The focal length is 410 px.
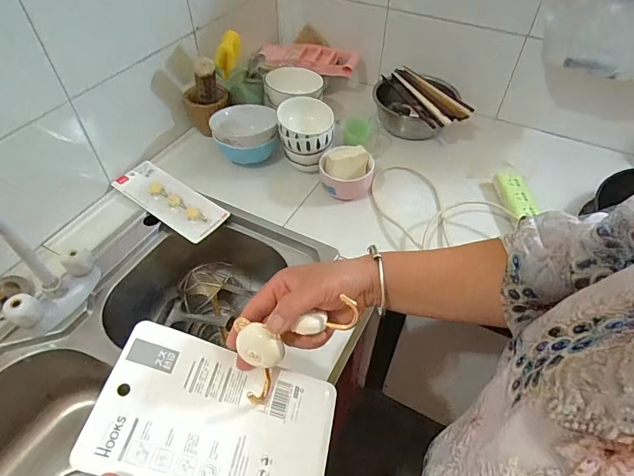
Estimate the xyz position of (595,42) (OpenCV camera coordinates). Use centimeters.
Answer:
(48.3, -34.0, 70.9)

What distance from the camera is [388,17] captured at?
3.516 ft

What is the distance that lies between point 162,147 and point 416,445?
1.056 meters

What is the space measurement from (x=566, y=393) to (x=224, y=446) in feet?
0.862

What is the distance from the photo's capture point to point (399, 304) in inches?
15.59

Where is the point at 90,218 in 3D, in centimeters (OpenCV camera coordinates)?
(-44.4, -3.8, 80.0)

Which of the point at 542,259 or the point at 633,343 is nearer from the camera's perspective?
the point at 633,343

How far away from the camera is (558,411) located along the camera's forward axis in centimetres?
22.1

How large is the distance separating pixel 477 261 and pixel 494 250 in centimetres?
2.1

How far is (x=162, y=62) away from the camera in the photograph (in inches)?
34.04

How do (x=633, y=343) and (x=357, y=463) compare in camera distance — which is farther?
(x=357, y=463)

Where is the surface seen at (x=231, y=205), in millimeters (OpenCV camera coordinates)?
(-172, -65, 818)

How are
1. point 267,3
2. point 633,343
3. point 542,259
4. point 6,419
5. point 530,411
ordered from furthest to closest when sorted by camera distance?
point 267,3 > point 6,419 > point 542,259 > point 530,411 > point 633,343

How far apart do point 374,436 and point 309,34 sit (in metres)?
1.170

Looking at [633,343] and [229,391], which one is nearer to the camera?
[633,343]

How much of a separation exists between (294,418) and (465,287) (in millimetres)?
199

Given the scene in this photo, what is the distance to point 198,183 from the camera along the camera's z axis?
86.7cm

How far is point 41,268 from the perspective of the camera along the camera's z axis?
0.602 metres

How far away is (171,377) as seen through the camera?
354 millimetres

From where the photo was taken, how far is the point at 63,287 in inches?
25.53

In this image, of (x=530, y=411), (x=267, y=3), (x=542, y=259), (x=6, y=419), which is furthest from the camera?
(x=267, y=3)

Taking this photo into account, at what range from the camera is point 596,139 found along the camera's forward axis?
927mm

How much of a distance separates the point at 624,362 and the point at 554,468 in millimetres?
64
